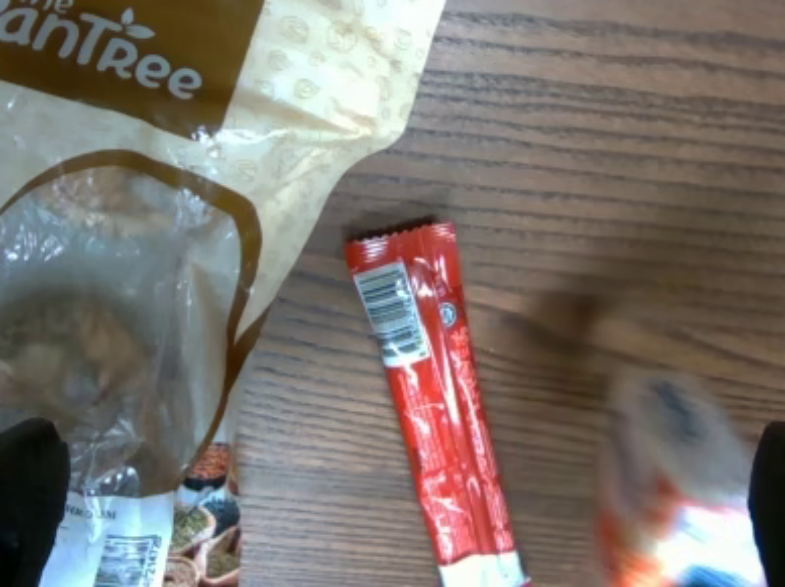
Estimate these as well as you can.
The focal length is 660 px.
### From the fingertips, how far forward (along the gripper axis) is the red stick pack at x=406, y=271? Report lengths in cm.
about 10.0 cm

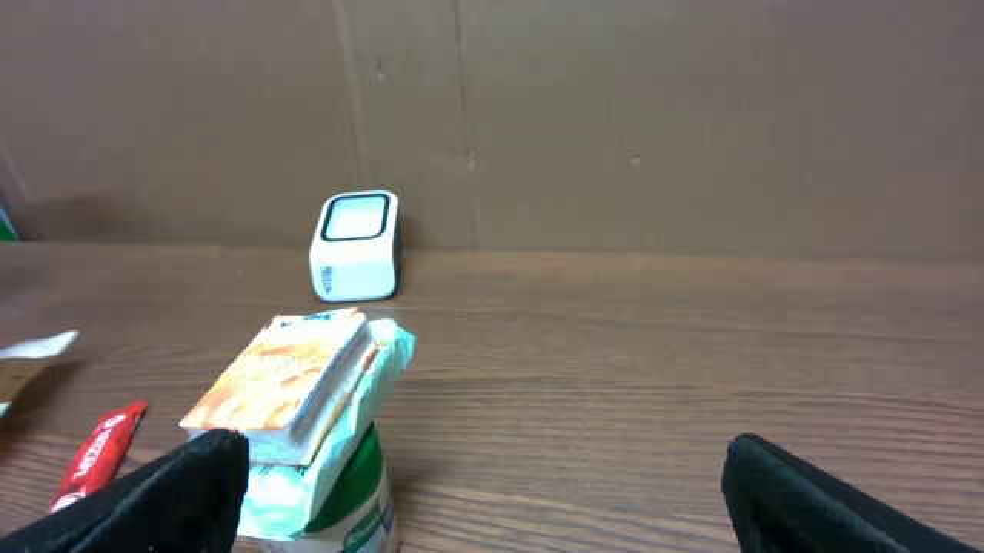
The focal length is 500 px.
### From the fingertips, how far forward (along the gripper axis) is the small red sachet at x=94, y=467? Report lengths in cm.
about 17.4 cm

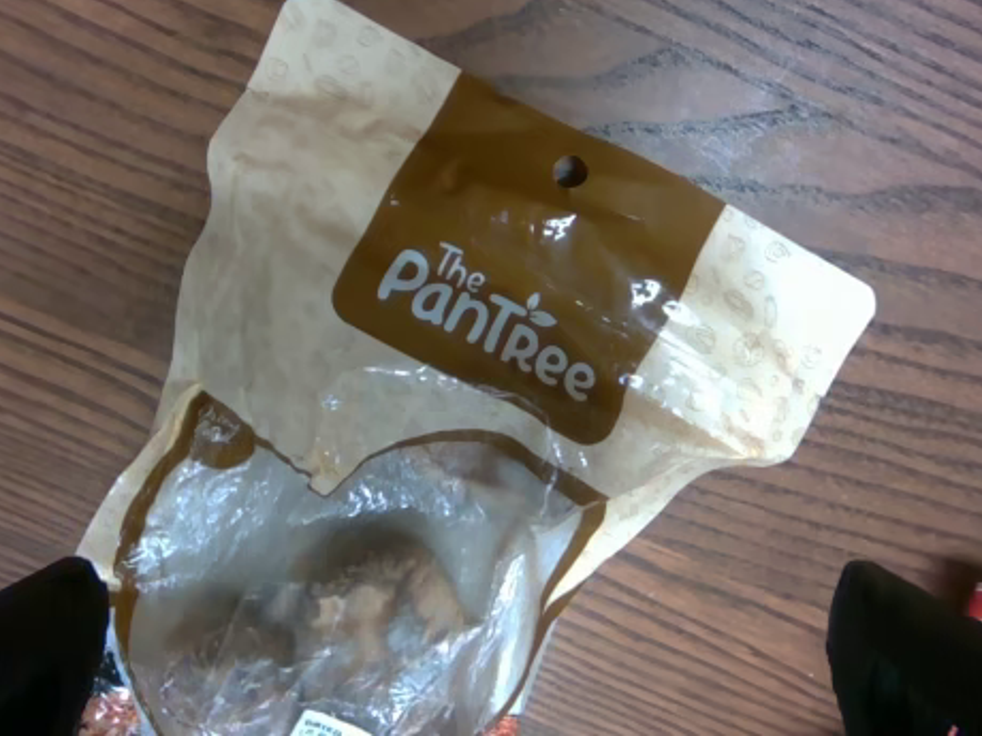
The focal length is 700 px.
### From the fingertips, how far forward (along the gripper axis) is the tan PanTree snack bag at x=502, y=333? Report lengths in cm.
about 7.0 cm

